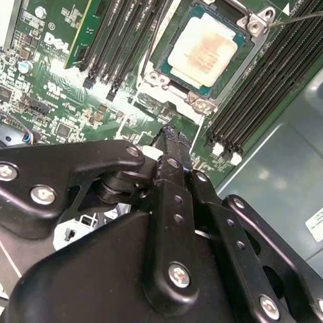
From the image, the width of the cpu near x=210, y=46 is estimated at 4.3 cm.
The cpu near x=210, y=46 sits 20.1 cm from the camera.
